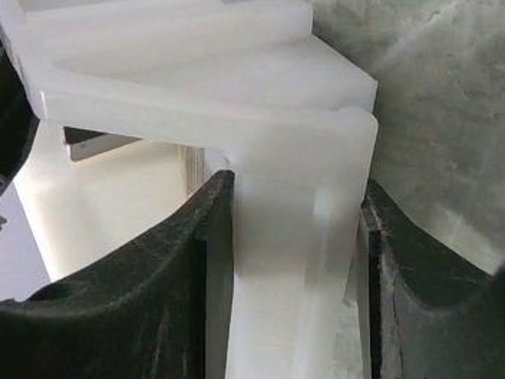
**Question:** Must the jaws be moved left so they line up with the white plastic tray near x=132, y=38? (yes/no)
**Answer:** yes

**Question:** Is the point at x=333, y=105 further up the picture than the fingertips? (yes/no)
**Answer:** yes

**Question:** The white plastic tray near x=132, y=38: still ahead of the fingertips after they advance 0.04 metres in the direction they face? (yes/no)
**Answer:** no

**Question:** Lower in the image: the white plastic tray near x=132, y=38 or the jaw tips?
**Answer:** the jaw tips

